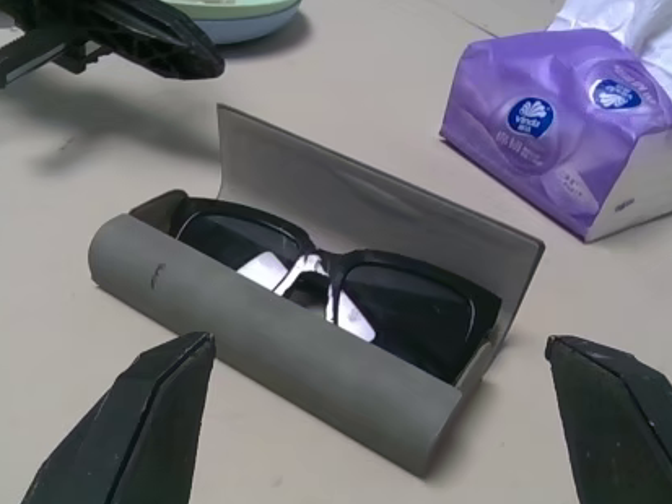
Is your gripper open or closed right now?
My gripper is open, with its two fingers spread apart.
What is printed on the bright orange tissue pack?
The tissue pack is purple, not orange, and it has the Vinda logo printed on it.
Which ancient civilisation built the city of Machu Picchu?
Machu Picchu was built by the Inca.
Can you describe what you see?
A pair of black sunglasses sits in an open grey case on a light surface, with a purple pack of tissues behind it, part of a bowl or plate at the top, and black gripper fingers at the edges.
Give the depth of the case at pixel (x=272, y=342) relative to the camera.
22.3 cm
